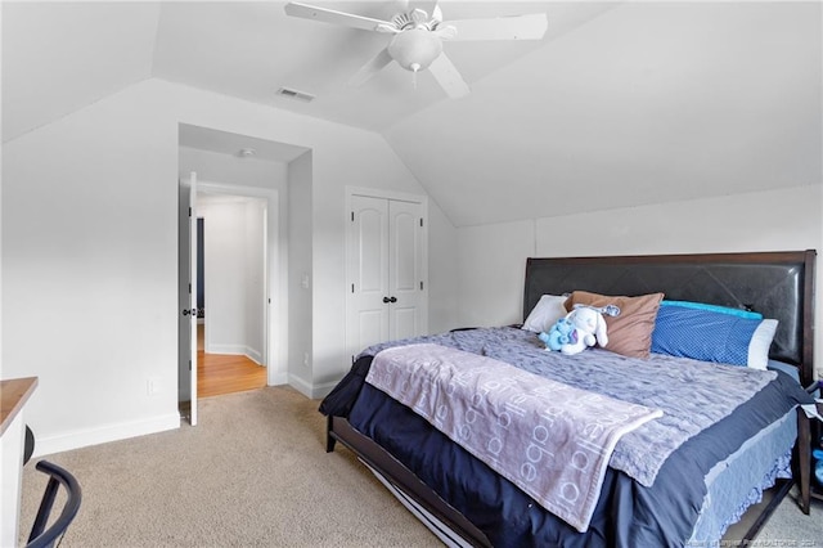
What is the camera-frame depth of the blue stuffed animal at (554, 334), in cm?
270.5
